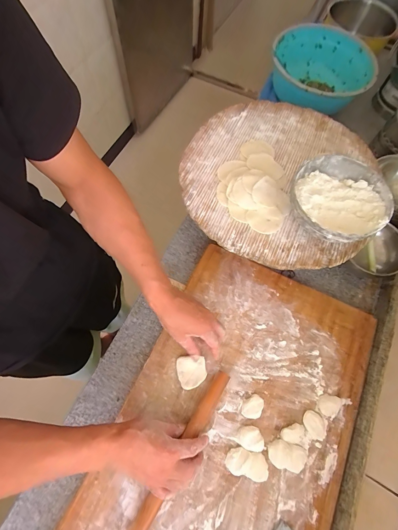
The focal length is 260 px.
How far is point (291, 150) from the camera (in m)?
0.544
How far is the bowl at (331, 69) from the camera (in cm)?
76.1
